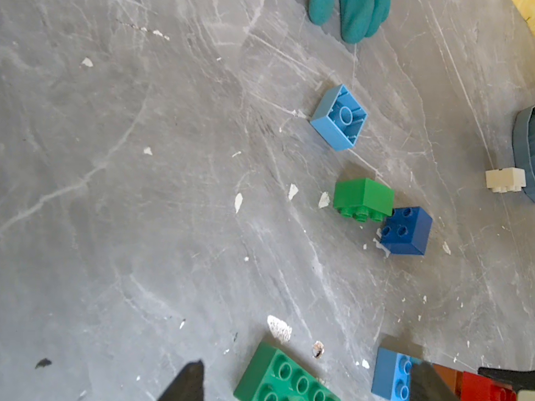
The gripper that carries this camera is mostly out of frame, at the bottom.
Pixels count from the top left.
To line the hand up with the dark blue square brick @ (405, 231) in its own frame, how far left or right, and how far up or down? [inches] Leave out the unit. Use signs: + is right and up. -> 3.2, -3.1
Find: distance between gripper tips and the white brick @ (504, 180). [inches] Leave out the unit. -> 16.0
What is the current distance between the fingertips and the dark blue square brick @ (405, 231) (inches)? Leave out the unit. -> 8.3
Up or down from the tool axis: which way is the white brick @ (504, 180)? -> down
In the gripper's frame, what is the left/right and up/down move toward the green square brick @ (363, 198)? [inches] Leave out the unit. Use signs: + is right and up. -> 1.7, -1.6
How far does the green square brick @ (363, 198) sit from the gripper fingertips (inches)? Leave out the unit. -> 6.7
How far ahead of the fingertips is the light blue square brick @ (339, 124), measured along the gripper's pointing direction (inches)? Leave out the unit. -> 7.5
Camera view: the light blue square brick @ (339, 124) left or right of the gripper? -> right
